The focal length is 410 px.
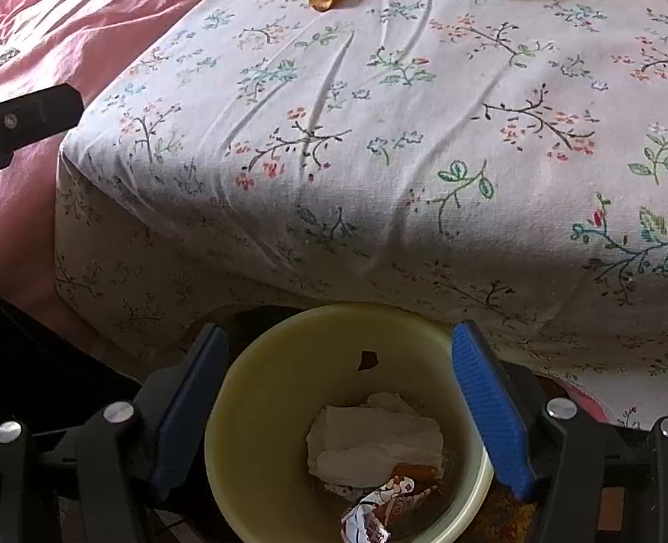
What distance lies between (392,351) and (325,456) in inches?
5.91

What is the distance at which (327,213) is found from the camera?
17.0 centimetres

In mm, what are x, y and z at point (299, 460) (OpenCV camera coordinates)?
(-39, 214, 427)

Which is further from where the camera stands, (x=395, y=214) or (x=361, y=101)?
(x=361, y=101)

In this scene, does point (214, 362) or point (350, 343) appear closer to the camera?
point (214, 362)

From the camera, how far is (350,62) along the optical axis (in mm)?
210

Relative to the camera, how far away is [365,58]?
210mm

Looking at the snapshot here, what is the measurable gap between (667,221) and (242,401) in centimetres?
31.4

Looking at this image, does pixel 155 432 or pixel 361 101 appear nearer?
pixel 155 432

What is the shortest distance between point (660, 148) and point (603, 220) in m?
0.05

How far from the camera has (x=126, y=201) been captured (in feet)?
0.88

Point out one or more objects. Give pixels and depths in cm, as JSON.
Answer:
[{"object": "pale yellow bin", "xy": [273, 380], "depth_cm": 35.3}]

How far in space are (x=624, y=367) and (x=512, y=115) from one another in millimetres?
179

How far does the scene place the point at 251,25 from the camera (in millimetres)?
275

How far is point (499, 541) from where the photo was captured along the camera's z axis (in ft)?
1.09

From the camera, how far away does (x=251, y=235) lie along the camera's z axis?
0.710 ft

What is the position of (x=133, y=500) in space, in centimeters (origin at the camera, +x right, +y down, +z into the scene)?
(-3.3, 3.9, 5.4)

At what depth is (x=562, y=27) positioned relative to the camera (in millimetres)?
188
